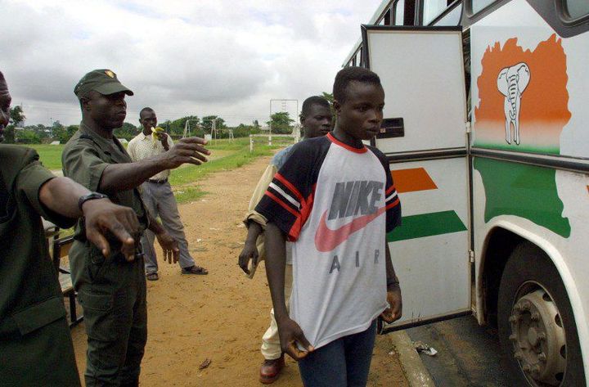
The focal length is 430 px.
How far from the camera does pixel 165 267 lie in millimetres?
5641

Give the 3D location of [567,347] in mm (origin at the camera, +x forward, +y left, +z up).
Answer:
(2068, -1299, -732)

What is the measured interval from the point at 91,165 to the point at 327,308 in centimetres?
127

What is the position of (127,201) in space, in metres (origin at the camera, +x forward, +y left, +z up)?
(2.31, 0.89, -0.04)

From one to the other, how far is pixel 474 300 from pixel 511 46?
1699mm

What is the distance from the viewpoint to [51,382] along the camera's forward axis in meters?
1.41

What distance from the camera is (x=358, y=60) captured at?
6531 millimetres

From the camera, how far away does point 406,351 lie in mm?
3289

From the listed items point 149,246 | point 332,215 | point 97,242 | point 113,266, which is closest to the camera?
point 97,242

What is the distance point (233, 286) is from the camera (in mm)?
4984

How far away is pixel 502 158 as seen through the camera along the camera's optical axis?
2.47 m

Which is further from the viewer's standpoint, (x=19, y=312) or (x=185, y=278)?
(x=185, y=278)

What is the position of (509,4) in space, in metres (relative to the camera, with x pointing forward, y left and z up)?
(2.35, -1.16, 1.02)

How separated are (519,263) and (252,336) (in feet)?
7.49

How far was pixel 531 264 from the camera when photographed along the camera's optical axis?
2350mm

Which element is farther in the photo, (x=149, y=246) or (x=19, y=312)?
(x=149, y=246)

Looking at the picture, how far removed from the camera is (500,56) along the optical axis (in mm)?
2455

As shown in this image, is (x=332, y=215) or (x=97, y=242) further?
(x=332, y=215)

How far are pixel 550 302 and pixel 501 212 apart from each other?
560 mm

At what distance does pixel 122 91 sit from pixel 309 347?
1658mm

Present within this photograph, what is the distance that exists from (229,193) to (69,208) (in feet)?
35.0

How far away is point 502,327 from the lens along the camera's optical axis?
2.66 metres

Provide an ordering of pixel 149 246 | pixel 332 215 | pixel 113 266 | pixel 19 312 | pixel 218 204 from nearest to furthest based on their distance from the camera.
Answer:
pixel 19 312, pixel 332 215, pixel 113 266, pixel 149 246, pixel 218 204
